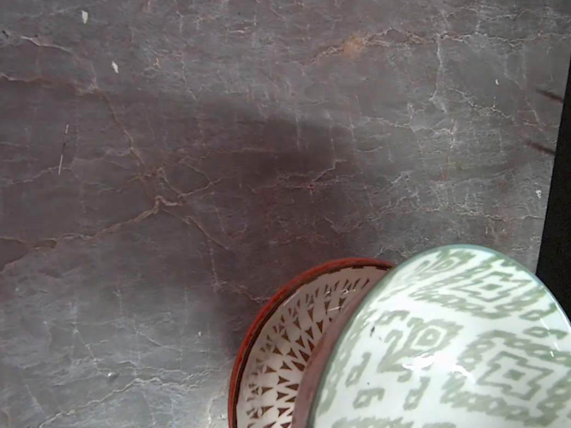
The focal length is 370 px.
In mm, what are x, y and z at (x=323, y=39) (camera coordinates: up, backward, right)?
(102, -242, 25)

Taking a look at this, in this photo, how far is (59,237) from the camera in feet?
0.65

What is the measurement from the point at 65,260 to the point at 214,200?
0.08m

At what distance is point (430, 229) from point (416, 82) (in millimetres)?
92

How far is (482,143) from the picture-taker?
0.26 m

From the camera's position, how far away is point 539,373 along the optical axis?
12.8 cm

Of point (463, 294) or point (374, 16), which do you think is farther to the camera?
point (374, 16)

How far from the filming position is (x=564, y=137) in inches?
9.15

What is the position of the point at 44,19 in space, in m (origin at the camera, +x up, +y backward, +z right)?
(0.096, -0.212, -0.127)

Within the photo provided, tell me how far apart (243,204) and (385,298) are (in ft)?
0.40

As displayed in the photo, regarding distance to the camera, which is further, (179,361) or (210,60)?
(210,60)

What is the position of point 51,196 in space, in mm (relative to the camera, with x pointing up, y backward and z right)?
(7, -201, -122)

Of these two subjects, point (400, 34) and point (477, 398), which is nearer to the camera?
point (477, 398)

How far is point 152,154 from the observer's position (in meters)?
0.21

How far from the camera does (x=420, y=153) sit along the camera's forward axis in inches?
9.67

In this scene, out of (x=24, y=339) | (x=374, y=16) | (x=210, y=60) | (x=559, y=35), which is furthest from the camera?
(x=559, y=35)

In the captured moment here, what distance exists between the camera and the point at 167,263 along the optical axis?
0.21 metres

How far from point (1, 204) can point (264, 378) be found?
0.16 metres

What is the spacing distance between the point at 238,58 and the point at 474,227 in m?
0.18

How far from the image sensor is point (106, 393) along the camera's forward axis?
0.635 feet

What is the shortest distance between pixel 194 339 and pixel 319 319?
0.08 m

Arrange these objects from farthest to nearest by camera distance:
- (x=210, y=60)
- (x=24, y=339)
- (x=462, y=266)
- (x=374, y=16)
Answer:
(x=374, y=16)
(x=210, y=60)
(x=24, y=339)
(x=462, y=266)

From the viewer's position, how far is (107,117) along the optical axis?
0.695 feet
